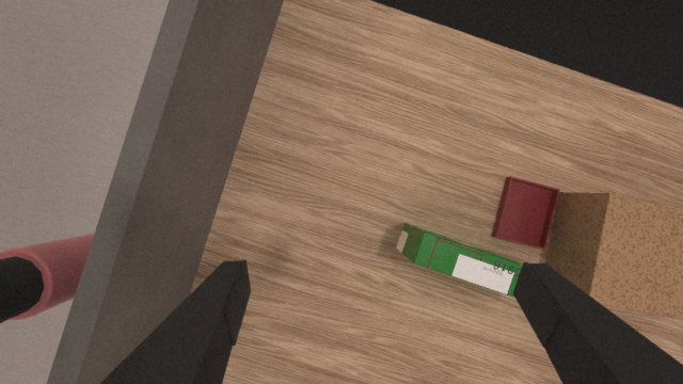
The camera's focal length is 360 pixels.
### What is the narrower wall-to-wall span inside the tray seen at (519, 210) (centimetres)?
6.4

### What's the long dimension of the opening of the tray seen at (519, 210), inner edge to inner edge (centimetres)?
7.8

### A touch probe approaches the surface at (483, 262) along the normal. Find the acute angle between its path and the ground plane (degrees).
90

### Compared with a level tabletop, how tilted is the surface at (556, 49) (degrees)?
90

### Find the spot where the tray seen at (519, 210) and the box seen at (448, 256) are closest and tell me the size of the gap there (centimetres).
2.1

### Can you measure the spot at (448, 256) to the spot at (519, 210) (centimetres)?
16.7

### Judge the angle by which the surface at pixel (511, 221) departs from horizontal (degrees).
0

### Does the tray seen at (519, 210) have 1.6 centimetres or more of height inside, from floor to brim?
Nope

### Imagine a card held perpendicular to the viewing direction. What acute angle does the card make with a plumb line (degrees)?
88

